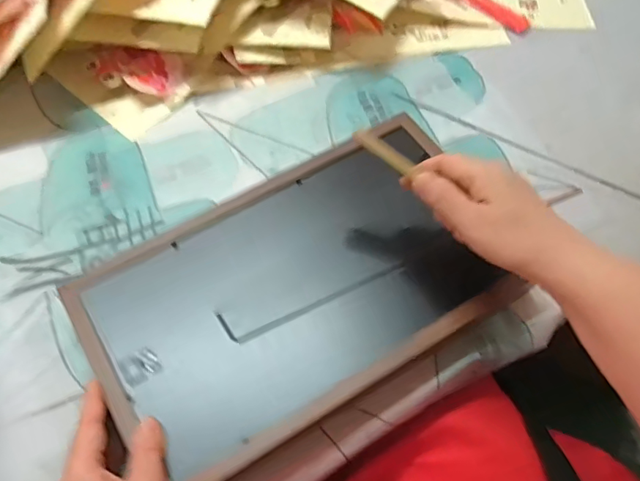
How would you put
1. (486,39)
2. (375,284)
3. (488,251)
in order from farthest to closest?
1. (486,39)
2. (375,284)
3. (488,251)

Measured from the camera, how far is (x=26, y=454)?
36.8 centimetres

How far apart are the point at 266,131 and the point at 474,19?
0.976 ft

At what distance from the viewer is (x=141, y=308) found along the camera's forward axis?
391 millimetres

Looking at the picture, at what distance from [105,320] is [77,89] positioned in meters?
0.30

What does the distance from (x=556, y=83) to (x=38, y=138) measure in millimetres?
562

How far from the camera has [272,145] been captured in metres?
0.54

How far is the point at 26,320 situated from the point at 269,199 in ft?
0.78

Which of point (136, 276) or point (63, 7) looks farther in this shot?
point (63, 7)

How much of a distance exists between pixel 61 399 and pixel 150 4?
15.47 inches

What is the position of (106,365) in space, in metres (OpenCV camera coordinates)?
(-0.161, 0.095, 0.370)

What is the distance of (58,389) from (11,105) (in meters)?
0.34

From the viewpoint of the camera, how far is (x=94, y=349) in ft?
1.24

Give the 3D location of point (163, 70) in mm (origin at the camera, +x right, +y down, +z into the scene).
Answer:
(-172, -182, 569)

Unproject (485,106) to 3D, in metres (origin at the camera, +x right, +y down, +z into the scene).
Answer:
(0.181, -0.144, 0.584)

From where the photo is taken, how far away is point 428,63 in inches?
23.75

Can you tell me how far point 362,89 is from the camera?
1.928ft

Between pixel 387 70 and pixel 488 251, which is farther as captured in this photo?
pixel 387 70

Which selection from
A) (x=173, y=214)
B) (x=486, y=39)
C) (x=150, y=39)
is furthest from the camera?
(x=486, y=39)

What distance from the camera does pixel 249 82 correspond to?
585 mm

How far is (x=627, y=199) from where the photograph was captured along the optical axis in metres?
0.52

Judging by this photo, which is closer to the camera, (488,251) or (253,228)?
(488,251)

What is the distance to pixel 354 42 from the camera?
615 mm
